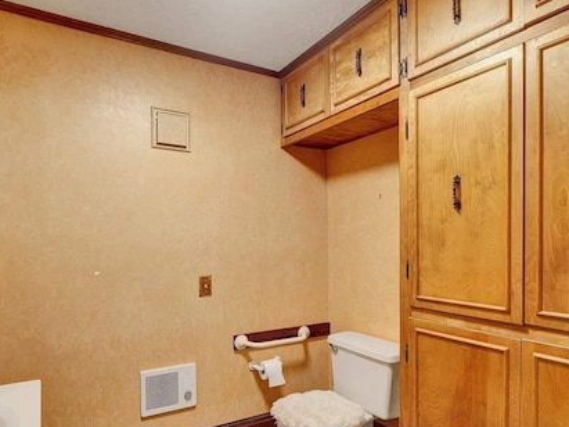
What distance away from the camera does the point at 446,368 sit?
4.91 ft

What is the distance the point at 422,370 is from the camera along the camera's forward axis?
1576 mm

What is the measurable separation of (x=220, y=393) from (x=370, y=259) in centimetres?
119

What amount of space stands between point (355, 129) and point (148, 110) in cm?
114

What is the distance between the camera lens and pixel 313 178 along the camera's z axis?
265 cm

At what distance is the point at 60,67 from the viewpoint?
1854mm

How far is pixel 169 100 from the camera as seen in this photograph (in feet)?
7.04

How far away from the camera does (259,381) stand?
7.63 feet

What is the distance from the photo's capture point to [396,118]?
2058 mm

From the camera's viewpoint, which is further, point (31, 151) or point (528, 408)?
point (31, 151)

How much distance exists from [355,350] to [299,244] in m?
0.76

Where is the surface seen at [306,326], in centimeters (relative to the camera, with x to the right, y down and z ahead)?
(14, 75, 251)

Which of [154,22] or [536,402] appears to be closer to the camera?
[536,402]

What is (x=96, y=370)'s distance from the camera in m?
1.82

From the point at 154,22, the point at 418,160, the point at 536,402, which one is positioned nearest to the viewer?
the point at 536,402

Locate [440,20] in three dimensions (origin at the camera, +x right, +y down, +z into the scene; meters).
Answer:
(0.58, -0.72, 1.58)

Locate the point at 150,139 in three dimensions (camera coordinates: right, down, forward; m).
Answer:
(-0.73, -0.39, 2.06)

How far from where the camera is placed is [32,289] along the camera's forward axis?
1.70 metres

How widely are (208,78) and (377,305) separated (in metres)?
1.65

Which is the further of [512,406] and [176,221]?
[176,221]

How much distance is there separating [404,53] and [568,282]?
1.06m

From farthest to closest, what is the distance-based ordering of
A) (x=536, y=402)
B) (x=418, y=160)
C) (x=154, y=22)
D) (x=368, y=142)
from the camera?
(x=368, y=142) > (x=154, y=22) > (x=418, y=160) > (x=536, y=402)

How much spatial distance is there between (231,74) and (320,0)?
722 millimetres
